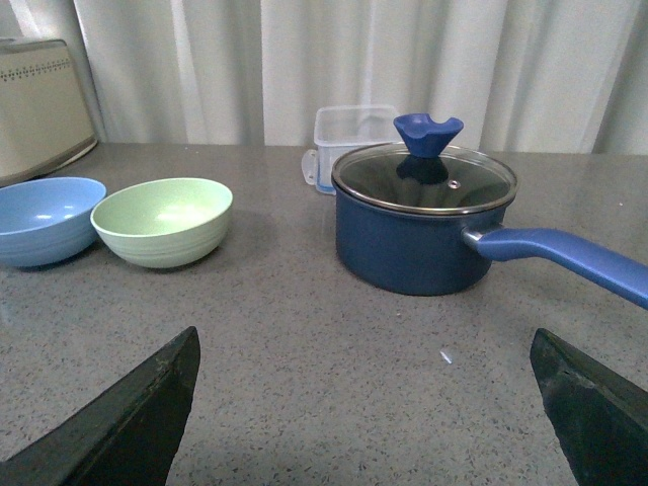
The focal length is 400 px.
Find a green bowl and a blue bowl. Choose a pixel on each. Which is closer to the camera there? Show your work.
Green bowl: pixel (163, 223), depth ≈ 45.6 cm
Blue bowl: pixel (46, 227), depth ≈ 36.3 cm
Comparison: 36.3 < 45.6
Answer: blue bowl
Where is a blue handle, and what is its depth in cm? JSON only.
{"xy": [609, 268], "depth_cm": 23.3}
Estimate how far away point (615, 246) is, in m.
0.45
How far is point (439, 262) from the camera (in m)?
0.34
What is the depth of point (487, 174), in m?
0.36
